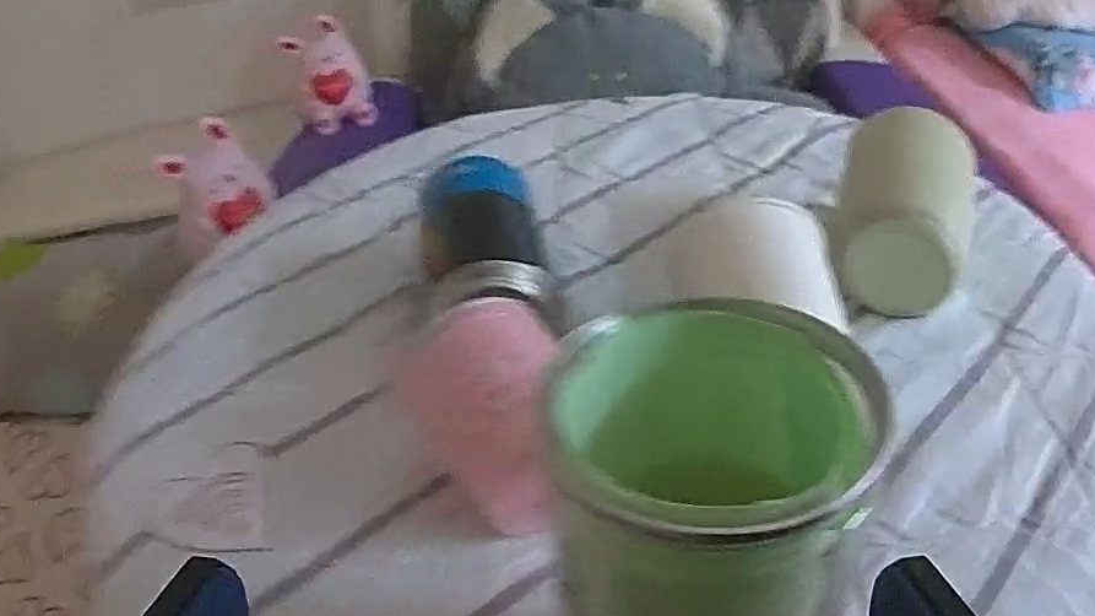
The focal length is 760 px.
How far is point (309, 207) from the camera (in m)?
0.497
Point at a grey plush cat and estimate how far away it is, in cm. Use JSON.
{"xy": [546, 46], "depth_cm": 99.9}
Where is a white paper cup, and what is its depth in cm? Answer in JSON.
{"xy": [764, 250], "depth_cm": 29.2}
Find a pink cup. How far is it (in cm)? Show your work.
Position in the image: (471, 388)
Edge pixels: (473, 502), (479, 299)
Size in the image = √((479 − 473)² + (502 − 299)²) = 203 px
Physical size ≈ 7.5 cm
Distance = focal length × physical size / size in the image = 760 × 7.5 / 203 = 28.1 cm
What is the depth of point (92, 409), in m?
0.999
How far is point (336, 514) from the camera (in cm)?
28.5
